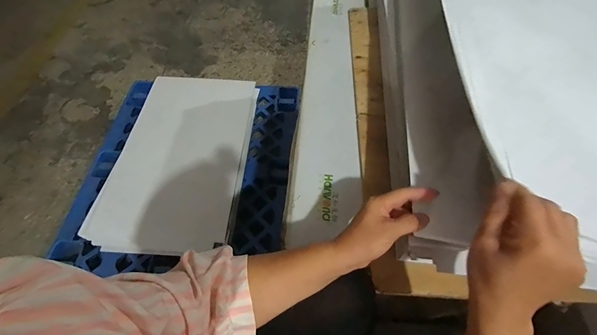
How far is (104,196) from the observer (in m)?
1.167

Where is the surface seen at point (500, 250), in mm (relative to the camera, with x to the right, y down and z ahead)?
(169, 70, 245)

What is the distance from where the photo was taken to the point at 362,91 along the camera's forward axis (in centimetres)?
68.8

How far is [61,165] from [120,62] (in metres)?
0.738

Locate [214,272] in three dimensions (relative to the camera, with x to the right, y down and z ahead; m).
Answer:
(-0.105, 0.131, 0.364)

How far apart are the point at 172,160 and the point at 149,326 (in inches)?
43.79

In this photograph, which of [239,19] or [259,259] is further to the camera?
[239,19]

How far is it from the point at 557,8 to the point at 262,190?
3.609 ft

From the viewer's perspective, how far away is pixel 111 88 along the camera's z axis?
1774 mm

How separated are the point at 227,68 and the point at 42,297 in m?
1.887

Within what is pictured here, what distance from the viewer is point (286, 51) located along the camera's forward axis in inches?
81.21

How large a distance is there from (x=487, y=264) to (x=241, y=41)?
2.119 metres

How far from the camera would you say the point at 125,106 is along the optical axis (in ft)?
5.118

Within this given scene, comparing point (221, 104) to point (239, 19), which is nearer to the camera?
point (221, 104)

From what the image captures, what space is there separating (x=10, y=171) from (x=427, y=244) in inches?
77.04

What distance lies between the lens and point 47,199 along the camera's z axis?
1365 millimetres

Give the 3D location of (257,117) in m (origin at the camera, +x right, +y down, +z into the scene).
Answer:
(-0.239, -0.287, 1.685)

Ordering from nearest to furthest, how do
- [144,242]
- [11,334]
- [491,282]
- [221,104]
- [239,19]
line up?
[11,334] → [491,282] → [144,242] → [221,104] → [239,19]

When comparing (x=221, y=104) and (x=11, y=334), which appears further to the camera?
(x=221, y=104)

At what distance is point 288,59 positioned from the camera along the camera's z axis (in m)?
2.025

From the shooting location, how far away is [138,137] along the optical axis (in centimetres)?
130.2

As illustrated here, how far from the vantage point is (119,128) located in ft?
4.784

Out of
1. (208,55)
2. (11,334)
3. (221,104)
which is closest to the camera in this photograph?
(11,334)
